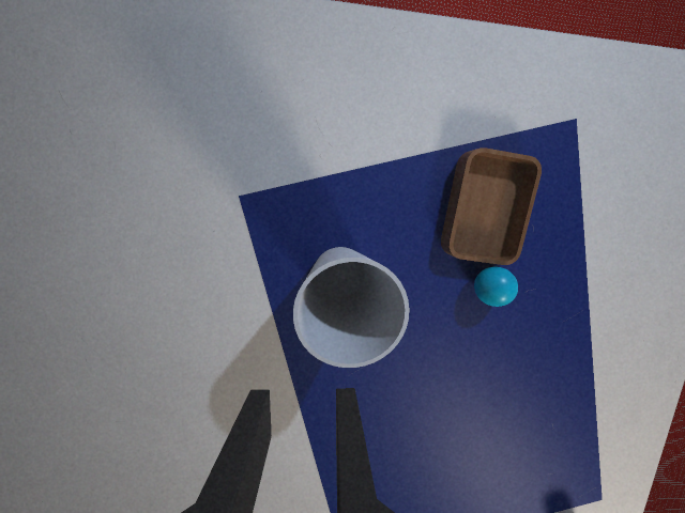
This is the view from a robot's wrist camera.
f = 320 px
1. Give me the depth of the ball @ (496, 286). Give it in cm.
30.1 cm
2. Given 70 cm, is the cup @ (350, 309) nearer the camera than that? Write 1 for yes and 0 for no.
1
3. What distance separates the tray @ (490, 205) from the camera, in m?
0.320 m
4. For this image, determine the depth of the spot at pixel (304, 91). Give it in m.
0.290 m
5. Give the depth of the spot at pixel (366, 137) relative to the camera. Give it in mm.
302 mm
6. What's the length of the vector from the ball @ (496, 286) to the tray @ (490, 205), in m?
0.083 m
